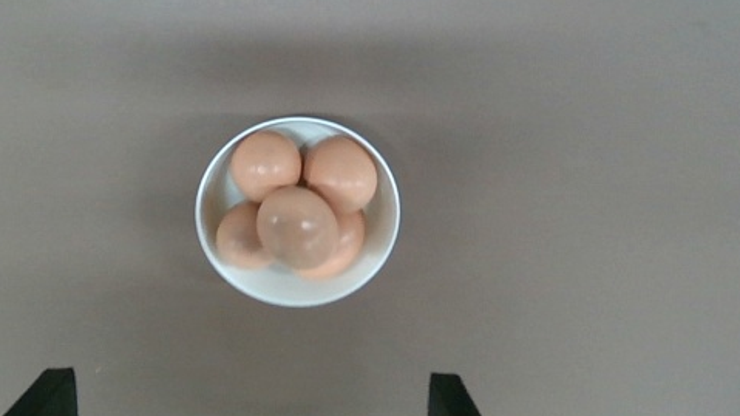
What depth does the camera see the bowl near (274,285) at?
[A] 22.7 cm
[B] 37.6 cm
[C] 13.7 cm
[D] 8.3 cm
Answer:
[B] 37.6 cm
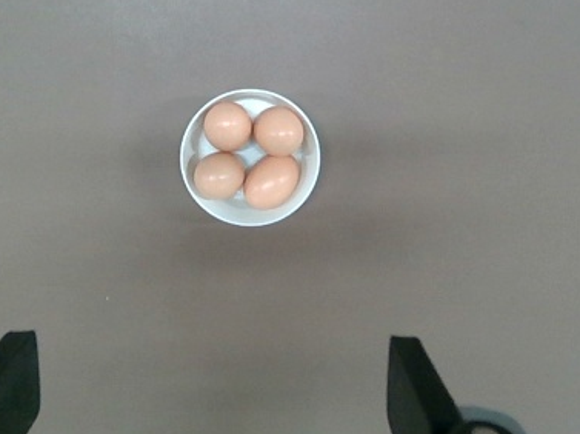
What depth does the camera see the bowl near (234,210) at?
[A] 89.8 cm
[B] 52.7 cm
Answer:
[B] 52.7 cm
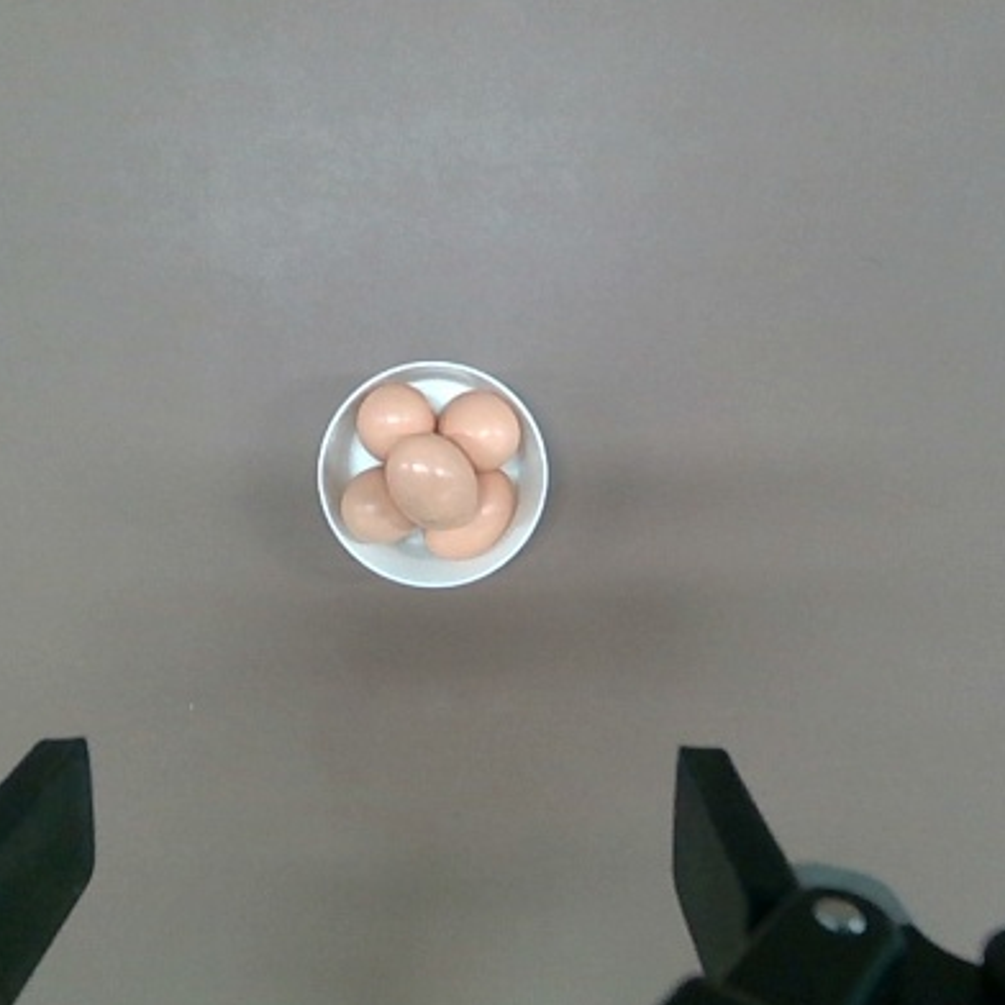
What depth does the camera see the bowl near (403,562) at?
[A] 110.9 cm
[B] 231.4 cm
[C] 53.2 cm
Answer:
[C] 53.2 cm
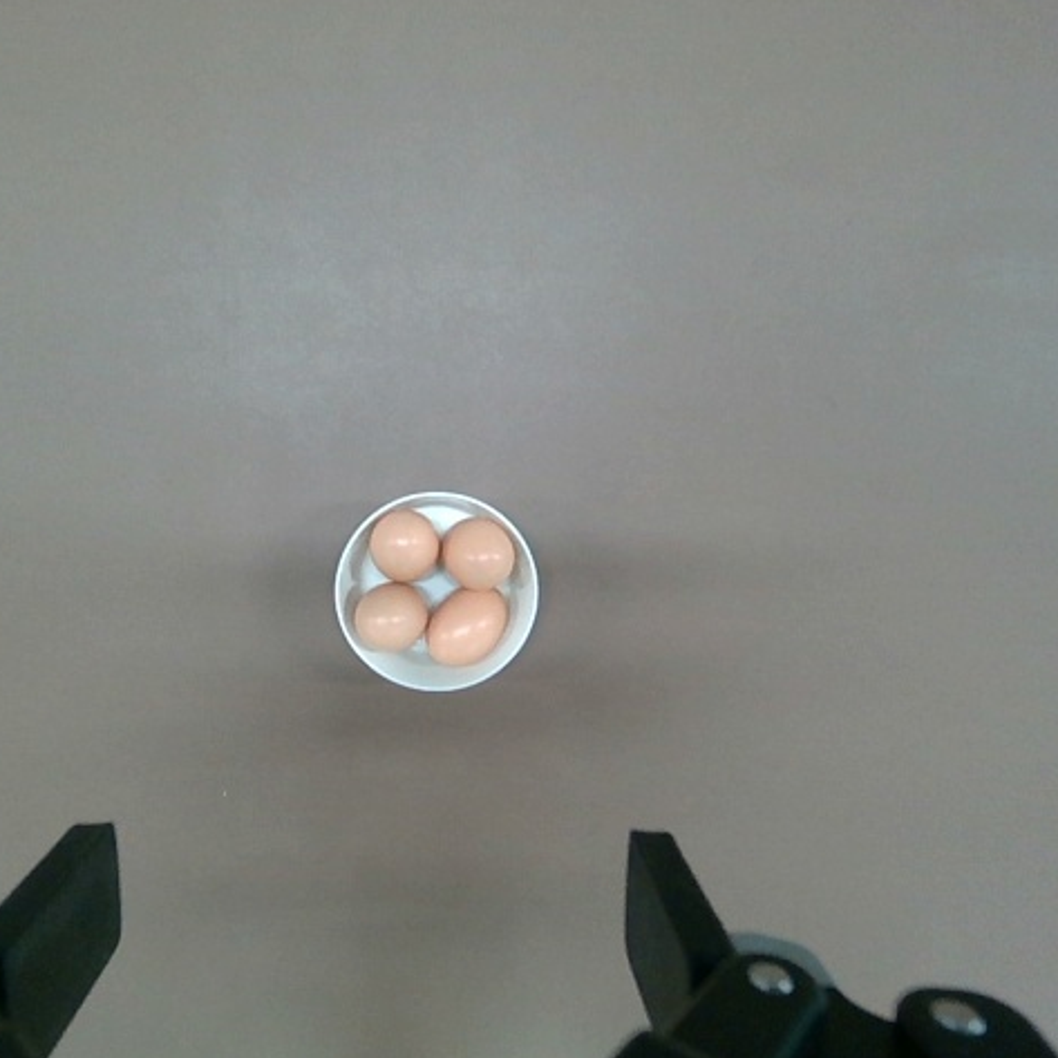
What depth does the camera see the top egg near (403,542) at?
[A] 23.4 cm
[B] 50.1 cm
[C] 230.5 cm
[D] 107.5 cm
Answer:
[B] 50.1 cm
